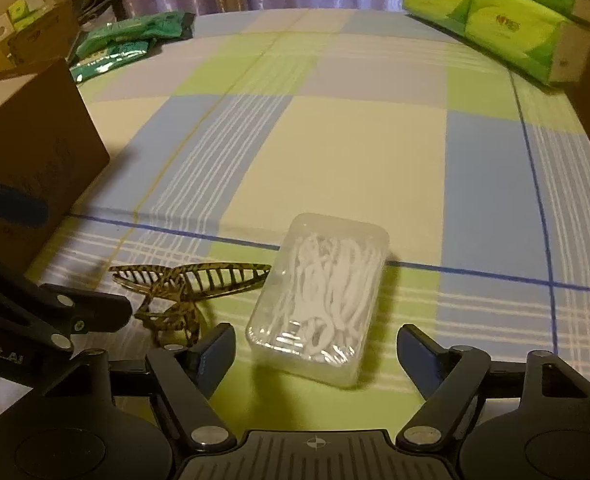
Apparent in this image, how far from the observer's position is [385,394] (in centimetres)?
16.4

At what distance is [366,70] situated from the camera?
0.353 meters

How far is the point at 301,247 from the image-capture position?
0.642 feet

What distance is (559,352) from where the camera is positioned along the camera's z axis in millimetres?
158

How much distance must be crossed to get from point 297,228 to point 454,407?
14.9 cm

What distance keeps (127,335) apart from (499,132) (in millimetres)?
328

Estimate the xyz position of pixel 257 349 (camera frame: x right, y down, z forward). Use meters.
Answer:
(-0.018, 0.052, 0.168)

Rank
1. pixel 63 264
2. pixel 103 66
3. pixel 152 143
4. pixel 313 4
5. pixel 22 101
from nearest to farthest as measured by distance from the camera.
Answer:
1. pixel 22 101
2. pixel 63 264
3. pixel 152 143
4. pixel 103 66
5. pixel 313 4

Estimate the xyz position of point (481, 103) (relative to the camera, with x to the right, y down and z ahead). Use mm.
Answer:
(179, -133, 300)

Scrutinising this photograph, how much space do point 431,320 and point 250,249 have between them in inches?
4.69

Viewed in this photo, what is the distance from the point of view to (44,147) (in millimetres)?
235

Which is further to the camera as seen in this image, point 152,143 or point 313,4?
point 313,4

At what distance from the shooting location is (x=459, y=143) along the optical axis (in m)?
0.267

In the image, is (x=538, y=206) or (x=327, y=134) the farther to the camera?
(x=327, y=134)

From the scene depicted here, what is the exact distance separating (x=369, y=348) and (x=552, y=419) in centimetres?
13.3

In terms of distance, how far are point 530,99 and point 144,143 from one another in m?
0.393

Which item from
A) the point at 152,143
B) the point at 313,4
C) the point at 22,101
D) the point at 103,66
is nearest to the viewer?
the point at 22,101

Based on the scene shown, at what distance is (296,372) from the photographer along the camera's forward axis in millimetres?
172

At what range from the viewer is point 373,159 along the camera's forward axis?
266 millimetres

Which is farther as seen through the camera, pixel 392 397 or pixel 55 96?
pixel 55 96

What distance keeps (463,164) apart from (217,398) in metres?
0.235

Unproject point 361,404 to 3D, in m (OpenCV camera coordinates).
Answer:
(0.032, 0.081, 0.163)

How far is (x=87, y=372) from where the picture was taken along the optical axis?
75mm
